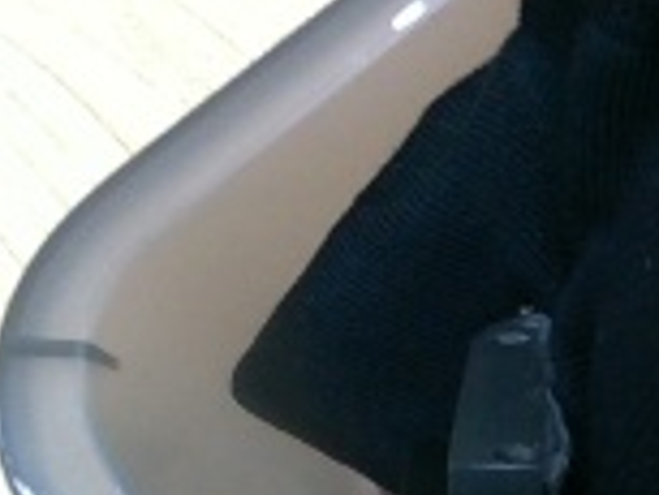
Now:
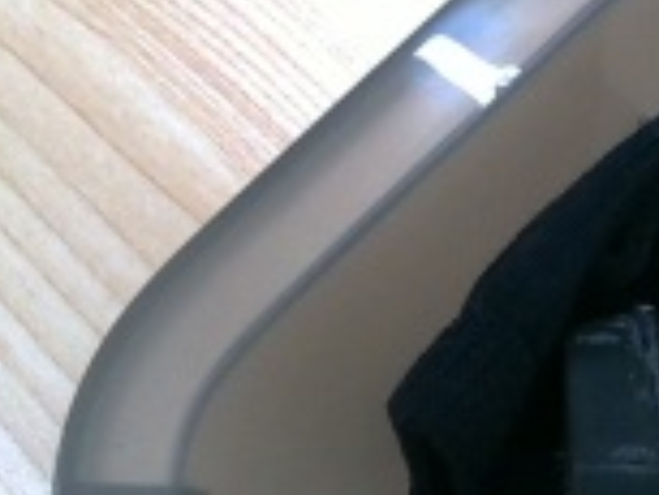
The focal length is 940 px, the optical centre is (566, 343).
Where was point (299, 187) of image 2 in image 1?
[211, 130]
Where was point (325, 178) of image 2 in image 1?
[231, 125]
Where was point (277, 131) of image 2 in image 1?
hidden
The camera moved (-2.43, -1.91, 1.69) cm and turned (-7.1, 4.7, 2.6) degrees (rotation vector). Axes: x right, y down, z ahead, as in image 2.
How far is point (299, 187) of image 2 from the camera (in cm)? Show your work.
In image 1: (211, 130)
Lens distortion: small
Corrected for the turn = (211, 130) rotated by (7.1, -4.7, -2.6) degrees = (92, 13)
Parallax in x = 92 − 299 = -207 px
Pixels from centre = 92 − 566 = -474 px
Depth = (focal length × move right − pixels from centre × move ahead) ÷ parallax = (940 × (-2.43) − (-474) × 1.69) ÷ (-207) = (-2284.2 − (-801.06)) ÷ (-207) = -1483.14 ÷ (-207) = 7.2 cm
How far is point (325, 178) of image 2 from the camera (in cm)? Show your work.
In image 1: (231, 125)
Lens distortion: small
Corrected for the turn = (231, 125) rotated by (7.1, -4.7, -2.6) degrees = (113, 7)
Parallax in x = 113 − 325 = -212 px
Pixels from centre = 113 − 566 = -453 px
Depth = (focal length × move right − pixels from centre × move ahead) ÷ parallax = (940 × (-2.43) − (-453) × 1.69) ÷ (-212) = (-2284.2 − (-765.57)) ÷ (-212) = -1518.63 ÷ (-212) = 7.2 cm
